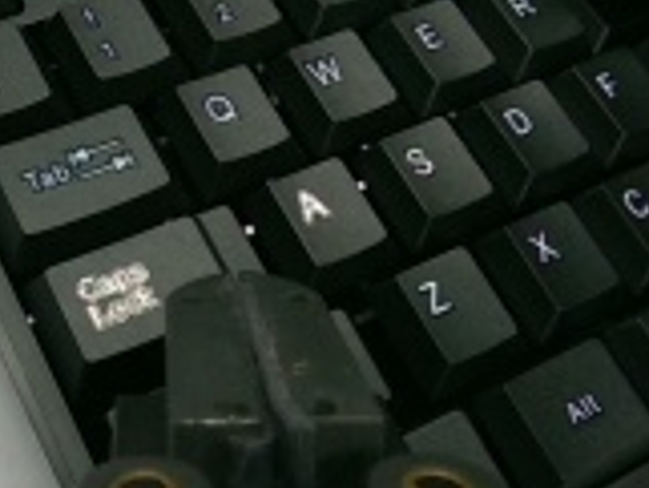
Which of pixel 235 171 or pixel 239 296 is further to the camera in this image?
pixel 235 171

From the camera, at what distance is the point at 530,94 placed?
0.469 ft

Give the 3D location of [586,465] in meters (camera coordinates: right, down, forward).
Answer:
(0.033, 0.029, 0.119)

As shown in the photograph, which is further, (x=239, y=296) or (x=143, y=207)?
(x=143, y=207)

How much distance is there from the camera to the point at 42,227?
0.110 metres

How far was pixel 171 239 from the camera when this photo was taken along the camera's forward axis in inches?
4.53

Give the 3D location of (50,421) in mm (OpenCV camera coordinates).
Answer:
(-33, 22, 102)

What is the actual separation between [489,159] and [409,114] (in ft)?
0.045

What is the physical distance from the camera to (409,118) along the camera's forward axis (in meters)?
0.138

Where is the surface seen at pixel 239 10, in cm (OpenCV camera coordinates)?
(-1.3, -3.6, 13.5)

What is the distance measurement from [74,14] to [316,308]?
2.59 inches

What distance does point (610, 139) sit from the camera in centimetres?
14.5

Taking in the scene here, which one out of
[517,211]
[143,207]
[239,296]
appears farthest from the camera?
[517,211]

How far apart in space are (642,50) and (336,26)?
0.053 metres

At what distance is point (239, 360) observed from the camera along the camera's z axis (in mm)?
80

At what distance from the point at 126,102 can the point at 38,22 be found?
1.9 centimetres

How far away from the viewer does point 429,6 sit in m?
0.146

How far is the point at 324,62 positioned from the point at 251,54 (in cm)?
1.1

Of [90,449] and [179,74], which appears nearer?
[90,449]

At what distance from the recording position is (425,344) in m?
0.120

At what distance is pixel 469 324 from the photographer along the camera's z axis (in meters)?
0.122

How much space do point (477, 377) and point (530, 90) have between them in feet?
0.155

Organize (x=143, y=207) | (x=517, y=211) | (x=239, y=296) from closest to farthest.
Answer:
(x=239, y=296) → (x=143, y=207) → (x=517, y=211)
